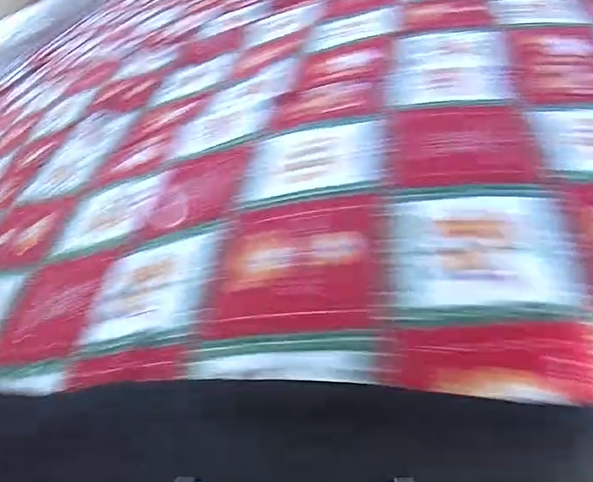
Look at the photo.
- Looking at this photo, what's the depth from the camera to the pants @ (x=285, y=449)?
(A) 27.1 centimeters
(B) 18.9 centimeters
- B
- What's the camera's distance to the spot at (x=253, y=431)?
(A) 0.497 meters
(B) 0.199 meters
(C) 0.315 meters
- B
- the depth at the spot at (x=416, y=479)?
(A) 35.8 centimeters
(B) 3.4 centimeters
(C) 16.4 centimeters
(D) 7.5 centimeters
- C
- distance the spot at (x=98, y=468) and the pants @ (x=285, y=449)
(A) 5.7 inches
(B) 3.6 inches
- B
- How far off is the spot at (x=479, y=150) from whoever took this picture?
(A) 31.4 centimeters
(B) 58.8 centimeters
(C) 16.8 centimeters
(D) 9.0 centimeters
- A
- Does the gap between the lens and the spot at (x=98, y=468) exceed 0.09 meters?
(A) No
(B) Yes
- B
